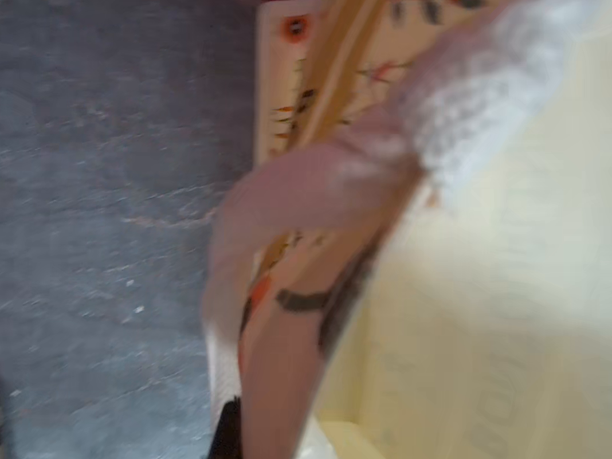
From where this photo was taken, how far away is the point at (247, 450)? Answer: about 7.6 cm
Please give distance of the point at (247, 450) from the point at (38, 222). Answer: about 40.8 cm
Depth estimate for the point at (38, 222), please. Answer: about 37.4 cm
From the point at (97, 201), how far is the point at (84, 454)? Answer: about 24.4 cm
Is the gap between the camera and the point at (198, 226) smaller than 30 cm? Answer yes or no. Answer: no
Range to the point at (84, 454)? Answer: about 37.8 cm
